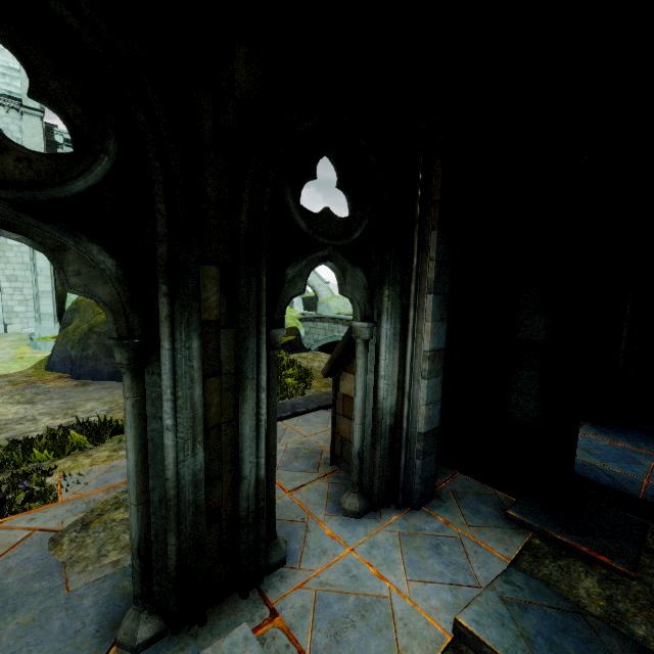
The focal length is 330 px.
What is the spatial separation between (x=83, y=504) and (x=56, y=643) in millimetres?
1713

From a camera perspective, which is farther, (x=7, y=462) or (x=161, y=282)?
(x=7, y=462)

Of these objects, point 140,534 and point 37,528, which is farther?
point 37,528

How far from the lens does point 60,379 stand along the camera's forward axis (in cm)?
986

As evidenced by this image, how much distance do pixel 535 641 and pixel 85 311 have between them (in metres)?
13.8

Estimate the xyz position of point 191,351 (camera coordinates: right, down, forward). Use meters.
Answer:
(-0.92, 0.16, 2.21)

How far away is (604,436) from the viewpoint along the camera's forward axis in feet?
19.8

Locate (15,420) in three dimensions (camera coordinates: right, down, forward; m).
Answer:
(-6.62, 1.99, 6.96)

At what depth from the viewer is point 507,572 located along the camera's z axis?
9.88 ft

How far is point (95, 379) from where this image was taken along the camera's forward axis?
32.3 ft

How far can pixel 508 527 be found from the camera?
362cm

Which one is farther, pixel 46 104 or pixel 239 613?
pixel 239 613

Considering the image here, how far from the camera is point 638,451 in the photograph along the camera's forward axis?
557cm

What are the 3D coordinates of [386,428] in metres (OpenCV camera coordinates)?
(0.69, 1.17, 3.76)

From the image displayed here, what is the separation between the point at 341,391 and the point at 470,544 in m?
2.20

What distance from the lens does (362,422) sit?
369 cm

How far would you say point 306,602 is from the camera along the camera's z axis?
2705 millimetres

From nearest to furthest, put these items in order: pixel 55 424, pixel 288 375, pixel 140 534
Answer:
pixel 140 534 → pixel 55 424 → pixel 288 375

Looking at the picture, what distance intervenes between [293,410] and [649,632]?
17.1 feet

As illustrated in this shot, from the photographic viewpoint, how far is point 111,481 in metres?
4.23

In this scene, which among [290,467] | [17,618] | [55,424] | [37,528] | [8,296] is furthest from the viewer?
[8,296]

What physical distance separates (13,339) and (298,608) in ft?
66.0

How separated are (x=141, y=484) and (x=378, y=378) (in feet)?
7.78
